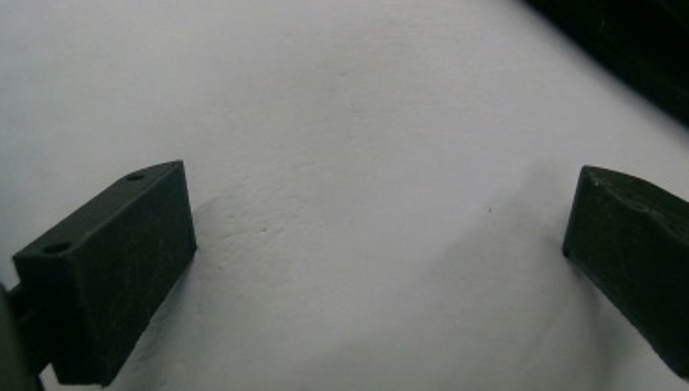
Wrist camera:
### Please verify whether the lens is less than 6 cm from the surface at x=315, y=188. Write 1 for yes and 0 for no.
0

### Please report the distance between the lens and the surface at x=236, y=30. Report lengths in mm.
126 mm

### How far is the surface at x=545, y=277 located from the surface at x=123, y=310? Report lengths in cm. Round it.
9 cm

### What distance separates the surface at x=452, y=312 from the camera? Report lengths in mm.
92 mm

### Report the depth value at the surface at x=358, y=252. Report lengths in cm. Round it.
10 cm

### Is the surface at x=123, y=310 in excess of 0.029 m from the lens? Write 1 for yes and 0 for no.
1

